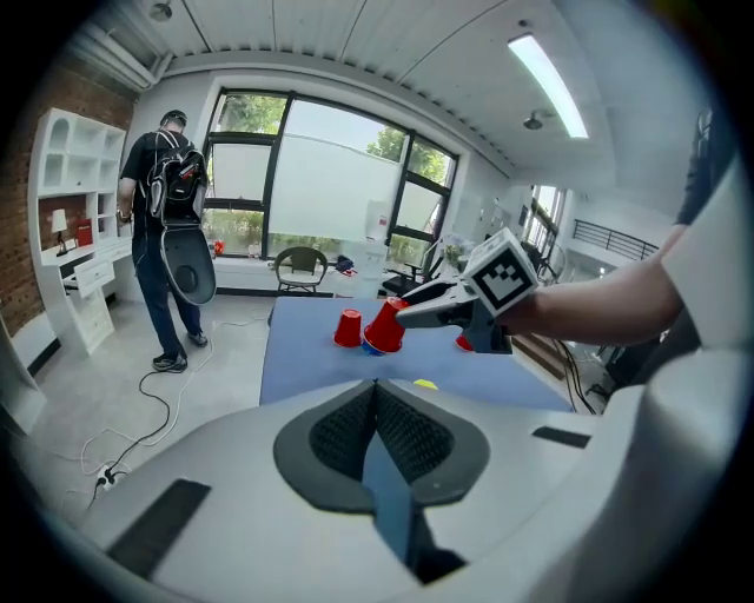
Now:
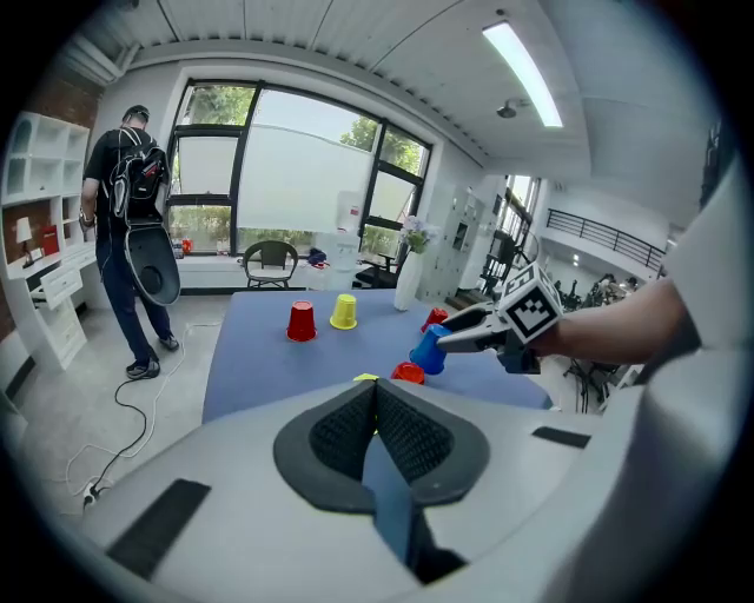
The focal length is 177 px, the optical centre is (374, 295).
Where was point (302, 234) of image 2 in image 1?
[329, 242]
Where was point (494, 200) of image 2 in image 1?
[520, 211]
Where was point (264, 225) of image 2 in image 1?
[292, 231]
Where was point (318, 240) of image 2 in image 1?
[345, 248]
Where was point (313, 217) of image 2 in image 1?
[342, 225]
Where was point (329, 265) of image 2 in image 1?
[356, 273]
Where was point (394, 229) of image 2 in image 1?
[419, 238]
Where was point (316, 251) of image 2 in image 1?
[343, 258]
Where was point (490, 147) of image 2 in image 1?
[516, 158]
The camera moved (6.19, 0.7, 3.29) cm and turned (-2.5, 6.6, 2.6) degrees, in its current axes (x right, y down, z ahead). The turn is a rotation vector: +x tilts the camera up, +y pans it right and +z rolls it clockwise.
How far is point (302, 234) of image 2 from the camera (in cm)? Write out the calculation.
In image 1: (329, 242)
Lens distortion: small
Without the rotation = (329, 242) rotated by (2.5, -6.6, -2.6) degrees = (303, 234)
Disparity in x = 303 - 302 = 1 px, too small to triangulate
Estimated depth ≈ 227.2 cm
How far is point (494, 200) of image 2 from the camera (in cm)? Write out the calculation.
In image 1: (520, 211)
Lens distortion: too large to triangulate
Estimated depth ≈ 329.4 cm
